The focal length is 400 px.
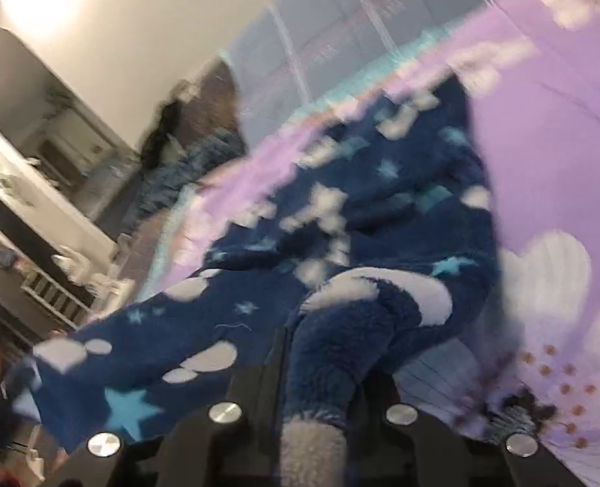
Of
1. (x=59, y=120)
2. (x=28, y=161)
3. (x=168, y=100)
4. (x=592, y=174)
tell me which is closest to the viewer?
(x=592, y=174)

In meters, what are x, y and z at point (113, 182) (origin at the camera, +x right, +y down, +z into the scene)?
(-1.836, -0.595, 3.534)

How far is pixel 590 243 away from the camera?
0.196 meters

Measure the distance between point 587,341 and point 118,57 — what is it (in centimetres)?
213.3

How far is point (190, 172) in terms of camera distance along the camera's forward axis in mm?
1467

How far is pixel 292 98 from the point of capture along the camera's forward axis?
1.200 metres

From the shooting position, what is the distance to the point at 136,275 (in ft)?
3.726

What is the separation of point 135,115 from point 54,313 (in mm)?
3309

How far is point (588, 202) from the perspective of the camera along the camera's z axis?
21.2 cm

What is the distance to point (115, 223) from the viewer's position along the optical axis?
3.203m

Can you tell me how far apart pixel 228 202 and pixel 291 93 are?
1.441 ft

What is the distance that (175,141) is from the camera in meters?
1.692

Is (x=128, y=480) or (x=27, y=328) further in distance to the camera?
(x=27, y=328)

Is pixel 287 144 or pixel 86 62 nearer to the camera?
pixel 287 144

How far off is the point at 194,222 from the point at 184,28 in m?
1.017

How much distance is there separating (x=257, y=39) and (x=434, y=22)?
655mm

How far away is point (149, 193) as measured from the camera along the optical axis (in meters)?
1.494

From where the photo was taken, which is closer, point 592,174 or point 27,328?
point 592,174

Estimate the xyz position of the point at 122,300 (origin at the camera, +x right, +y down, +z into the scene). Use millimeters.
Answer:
(-532, 172, 1091)

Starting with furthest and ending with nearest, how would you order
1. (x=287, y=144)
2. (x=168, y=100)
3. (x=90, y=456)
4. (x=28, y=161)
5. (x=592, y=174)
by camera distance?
1. (x=28, y=161)
2. (x=168, y=100)
3. (x=287, y=144)
4. (x=592, y=174)
5. (x=90, y=456)

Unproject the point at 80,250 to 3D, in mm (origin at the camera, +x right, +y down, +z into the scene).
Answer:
(-2099, 69, 3355)

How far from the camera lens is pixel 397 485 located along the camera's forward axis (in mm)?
68

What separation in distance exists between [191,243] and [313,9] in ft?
2.725
